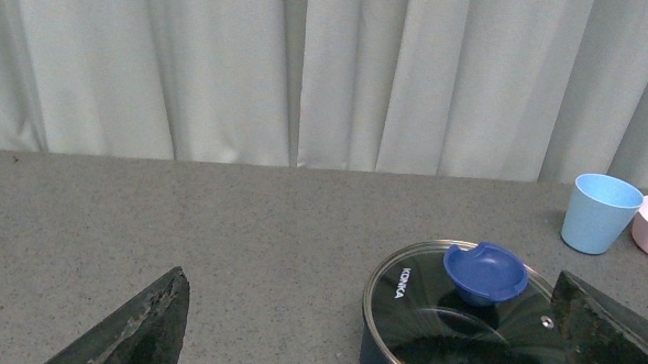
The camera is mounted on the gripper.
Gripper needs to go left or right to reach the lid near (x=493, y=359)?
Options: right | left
right
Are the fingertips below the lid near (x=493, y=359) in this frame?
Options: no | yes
no
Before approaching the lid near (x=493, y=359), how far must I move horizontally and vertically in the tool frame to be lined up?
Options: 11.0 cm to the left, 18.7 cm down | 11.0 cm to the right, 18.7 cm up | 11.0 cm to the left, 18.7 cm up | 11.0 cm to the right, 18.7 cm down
11.0 cm to the right, 18.7 cm down
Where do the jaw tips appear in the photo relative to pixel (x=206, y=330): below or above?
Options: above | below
above
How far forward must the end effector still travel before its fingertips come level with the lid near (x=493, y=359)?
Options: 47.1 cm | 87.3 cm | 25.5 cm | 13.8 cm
13.8 cm
